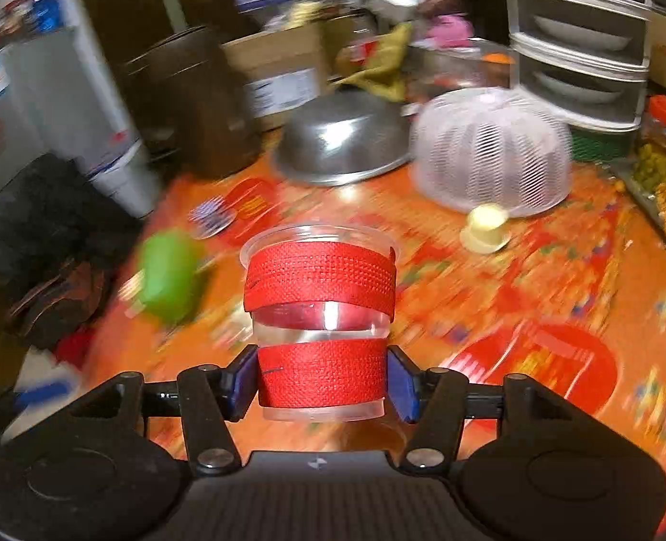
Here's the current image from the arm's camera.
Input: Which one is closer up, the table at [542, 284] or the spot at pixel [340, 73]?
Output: the table at [542, 284]
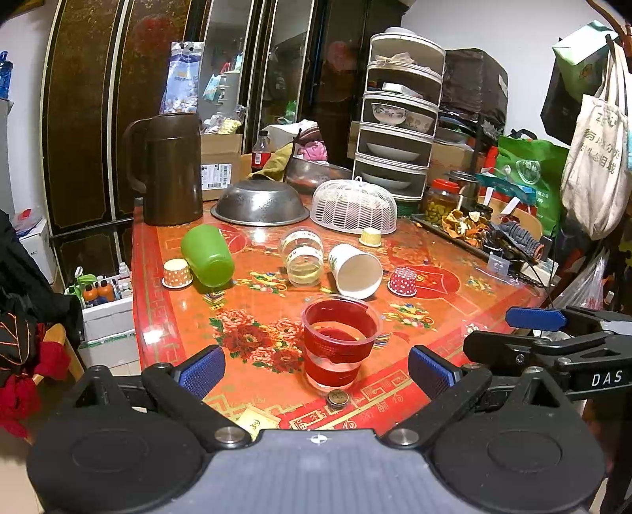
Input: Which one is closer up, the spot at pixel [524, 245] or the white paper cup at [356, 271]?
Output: the white paper cup at [356, 271]
